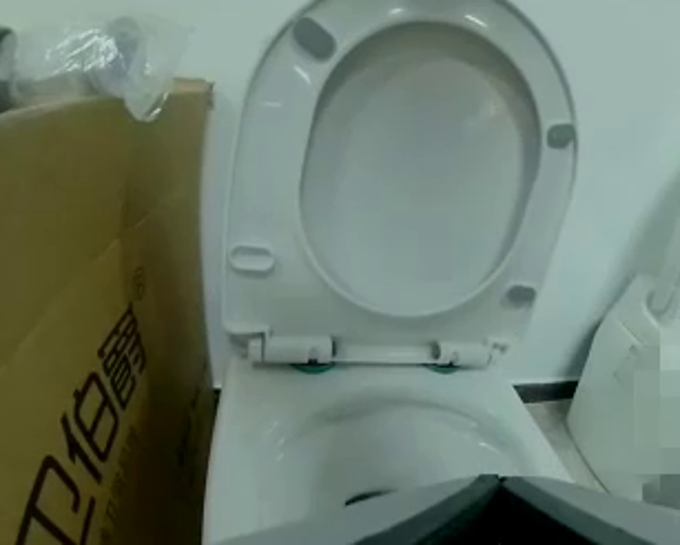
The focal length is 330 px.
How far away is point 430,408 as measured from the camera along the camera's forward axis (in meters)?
0.397

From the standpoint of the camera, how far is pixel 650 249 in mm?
628

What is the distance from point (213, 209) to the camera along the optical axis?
1.887ft

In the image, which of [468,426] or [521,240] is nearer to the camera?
[521,240]

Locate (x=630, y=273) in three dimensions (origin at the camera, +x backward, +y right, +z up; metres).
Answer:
(-0.657, 0.748, 0.020)

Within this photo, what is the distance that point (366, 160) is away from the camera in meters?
0.329

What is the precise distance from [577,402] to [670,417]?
0.314m

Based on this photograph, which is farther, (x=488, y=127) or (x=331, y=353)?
(x=331, y=353)

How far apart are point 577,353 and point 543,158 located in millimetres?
742

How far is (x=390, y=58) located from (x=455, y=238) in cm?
19.2

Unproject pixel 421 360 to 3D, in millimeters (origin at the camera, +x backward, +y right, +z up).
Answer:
(-403, 97, -109)

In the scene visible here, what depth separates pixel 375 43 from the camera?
0.926 feet

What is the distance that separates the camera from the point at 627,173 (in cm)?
54.6

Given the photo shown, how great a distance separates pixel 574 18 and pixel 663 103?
0.302 metres

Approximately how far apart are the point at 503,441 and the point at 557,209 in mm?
296

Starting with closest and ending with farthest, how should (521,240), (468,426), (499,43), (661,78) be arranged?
(499,43), (521,240), (468,426), (661,78)

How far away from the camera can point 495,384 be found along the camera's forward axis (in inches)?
15.64

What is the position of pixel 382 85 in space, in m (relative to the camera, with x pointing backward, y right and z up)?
(-0.304, 0.028, 0.175)

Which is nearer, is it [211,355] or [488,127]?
[488,127]

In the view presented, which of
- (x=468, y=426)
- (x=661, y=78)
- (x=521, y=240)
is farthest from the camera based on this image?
(x=661, y=78)

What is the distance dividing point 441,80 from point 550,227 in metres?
0.204

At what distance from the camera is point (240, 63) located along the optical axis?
1.583ft

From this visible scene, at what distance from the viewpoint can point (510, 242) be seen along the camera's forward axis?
35.0 centimetres
